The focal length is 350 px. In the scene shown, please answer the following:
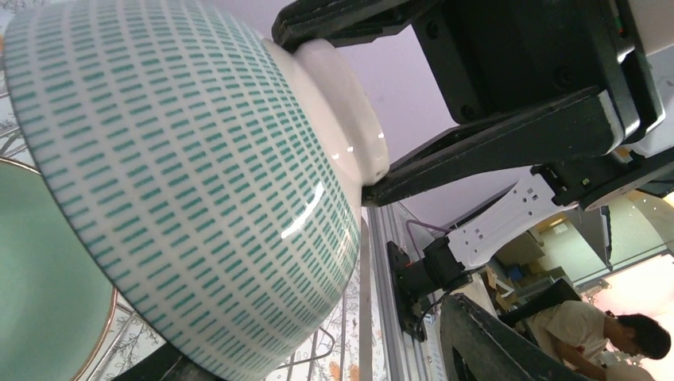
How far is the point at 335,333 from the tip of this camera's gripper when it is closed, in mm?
374

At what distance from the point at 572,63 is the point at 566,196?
1.186 ft

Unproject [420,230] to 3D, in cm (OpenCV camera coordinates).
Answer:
(21.9, 11.0, 92.1)

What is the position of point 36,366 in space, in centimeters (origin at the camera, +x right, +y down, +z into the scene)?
(-14.5, 8.5, 16.4)

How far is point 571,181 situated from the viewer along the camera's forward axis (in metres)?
0.40

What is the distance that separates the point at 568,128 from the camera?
0.10 metres

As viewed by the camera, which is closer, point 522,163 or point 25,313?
point 522,163

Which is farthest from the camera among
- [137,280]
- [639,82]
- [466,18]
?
[466,18]

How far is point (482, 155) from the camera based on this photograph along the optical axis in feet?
0.34

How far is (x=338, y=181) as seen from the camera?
88 millimetres

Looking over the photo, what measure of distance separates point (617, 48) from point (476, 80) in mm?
48

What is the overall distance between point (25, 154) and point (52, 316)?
16.2cm

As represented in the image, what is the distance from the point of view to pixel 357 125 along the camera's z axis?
0.292 feet

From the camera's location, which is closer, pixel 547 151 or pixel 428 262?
pixel 547 151

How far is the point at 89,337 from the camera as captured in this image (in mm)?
179

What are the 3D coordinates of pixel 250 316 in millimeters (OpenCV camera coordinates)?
(-17, 25, 67)

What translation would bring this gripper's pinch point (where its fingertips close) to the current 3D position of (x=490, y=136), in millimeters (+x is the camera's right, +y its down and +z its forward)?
(44, -50, 8)

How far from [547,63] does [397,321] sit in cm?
52.0

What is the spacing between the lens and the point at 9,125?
0.897ft

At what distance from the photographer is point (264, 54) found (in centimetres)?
8.7

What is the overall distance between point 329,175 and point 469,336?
0.157 feet

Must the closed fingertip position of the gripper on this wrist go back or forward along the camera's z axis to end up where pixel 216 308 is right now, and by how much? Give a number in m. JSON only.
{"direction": "back", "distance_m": 0.033}

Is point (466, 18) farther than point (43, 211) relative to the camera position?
No

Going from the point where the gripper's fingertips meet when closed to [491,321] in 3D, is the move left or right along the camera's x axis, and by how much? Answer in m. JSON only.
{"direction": "right", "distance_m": 0.030}

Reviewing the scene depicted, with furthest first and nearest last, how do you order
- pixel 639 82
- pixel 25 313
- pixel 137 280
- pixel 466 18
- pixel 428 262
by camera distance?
pixel 428 262
pixel 25 313
pixel 466 18
pixel 639 82
pixel 137 280

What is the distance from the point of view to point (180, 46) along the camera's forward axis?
0.07m

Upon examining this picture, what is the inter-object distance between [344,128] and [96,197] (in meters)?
0.06
